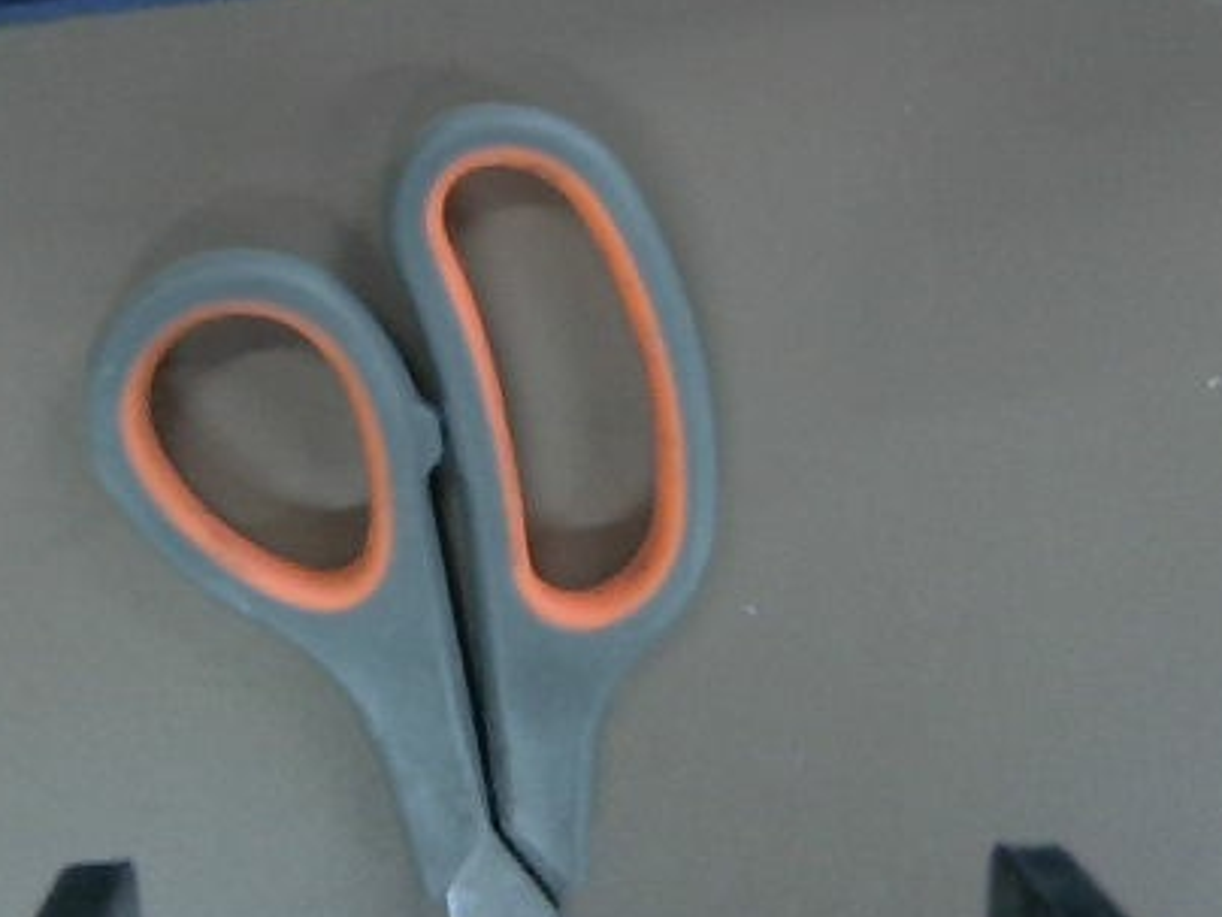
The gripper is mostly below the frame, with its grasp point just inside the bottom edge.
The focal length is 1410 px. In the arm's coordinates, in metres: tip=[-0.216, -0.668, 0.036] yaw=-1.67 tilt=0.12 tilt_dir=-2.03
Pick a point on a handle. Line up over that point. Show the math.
Handle: at (561, 646)
Going straight down, the gripper lands at: (513, 768)
Gap right in the picture ≈ 0.006 m
Gap up in the picture ≈ 0.018 m
Picture right, in the arm's axes = (cos(yaw), sin(yaw)) = (cos(-1.67), sin(-1.67)) = (-0.099, -0.995)
Picture up, in the arm's axes = (-sin(yaw), cos(yaw)) = (0.995, -0.099)
Move = gap right × picture right + gap up × picture up = 0.006 × (-0.099, -0.995) + 0.018 × (0.995, -0.099) = (0.017, -0.008) m
Goal = tip + move = (-0.216, -0.668) + (0.017, -0.008) = (-0.199, -0.676) m
Distance to move = √(0.017² + (-0.008)²) = 0.019 m
Lined up to begin with (within 0.02 m)? 0.019 < 0.02, so yes
